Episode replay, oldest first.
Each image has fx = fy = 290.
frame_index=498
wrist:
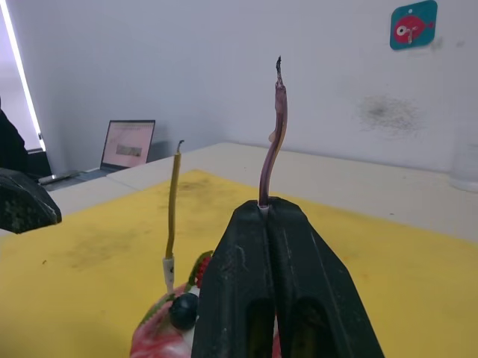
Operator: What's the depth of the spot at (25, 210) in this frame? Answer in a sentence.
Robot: The z-distance from the camera to the spot at (25, 210) is 4.9 in.
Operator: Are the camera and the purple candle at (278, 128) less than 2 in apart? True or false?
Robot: False.
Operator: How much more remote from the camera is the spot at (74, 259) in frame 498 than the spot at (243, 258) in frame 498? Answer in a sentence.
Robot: The depth gap between the spot at (243, 258) in frame 498 and the farther spot at (74, 259) in frame 498 is 9.9 in.
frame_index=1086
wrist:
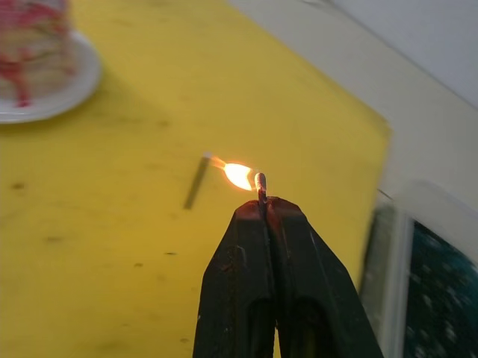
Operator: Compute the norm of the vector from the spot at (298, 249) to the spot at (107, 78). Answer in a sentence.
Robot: In the real scene, the spot at (298, 249) and the spot at (107, 78) are separated by 9.3 in, point to point.
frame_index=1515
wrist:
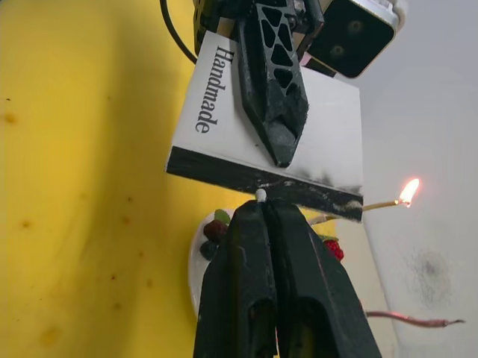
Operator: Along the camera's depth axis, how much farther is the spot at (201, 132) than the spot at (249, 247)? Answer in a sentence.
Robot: In this image, the spot at (201, 132) is behind the spot at (249, 247) by roughly 1.7 in.
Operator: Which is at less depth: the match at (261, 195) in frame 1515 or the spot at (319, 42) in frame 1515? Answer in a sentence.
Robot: When the match at (261, 195) in frame 1515 and the spot at (319, 42) in frame 1515 are compared by distance to the camera, the closer is the match at (261, 195) in frame 1515.
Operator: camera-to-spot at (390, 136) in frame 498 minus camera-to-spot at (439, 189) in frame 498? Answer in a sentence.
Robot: The spot at (390, 136) in frame 498 is more remote from the camera than the spot at (439, 189) in frame 498 by 3.9 in.
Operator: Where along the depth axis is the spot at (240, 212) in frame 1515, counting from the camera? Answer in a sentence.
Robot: Seen from the camera, the spot at (240, 212) in frame 1515 lies at a depth of 3.4 in.
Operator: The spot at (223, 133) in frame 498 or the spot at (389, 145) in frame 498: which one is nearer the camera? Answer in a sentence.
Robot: Looking at the spot at (223, 133) in frame 498 and the spot at (389, 145) in frame 498, what sits nearer the lens is the spot at (389, 145) in frame 498.
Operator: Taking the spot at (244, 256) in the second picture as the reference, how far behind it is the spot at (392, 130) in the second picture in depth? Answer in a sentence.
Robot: The offset in depth of the spot at (392, 130) in the second picture relative to the spot at (244, 256) in the second picture is 12.3 in.
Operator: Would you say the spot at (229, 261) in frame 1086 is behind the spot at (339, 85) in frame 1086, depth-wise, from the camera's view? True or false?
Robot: False.
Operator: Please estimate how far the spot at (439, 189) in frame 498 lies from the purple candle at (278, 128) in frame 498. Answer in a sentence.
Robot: The vector from the spot at (439, 189) in frame 498 to the purple candle at (278, 128) in frame 498 has a length of 17.5 in.
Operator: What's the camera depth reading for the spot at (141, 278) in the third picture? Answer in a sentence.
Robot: The distance between the lens and the spot at (141, 278) in the third picture is 7.0 in.
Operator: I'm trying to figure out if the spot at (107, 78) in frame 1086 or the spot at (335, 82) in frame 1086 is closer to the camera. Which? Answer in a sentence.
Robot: The nearer to the camera, of the spot at (107, 78) in frame 1086 and the spot at (335, 82) in frame 1086, is the spot at (107, 78) in frame 1086.
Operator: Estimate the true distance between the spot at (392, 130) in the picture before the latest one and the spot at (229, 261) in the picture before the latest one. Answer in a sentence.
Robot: The distance separating the spot at (392, 130) in the picture before the latest one and the spot at (229, 261) in the picture before the latest one is roughly 15.1 in.
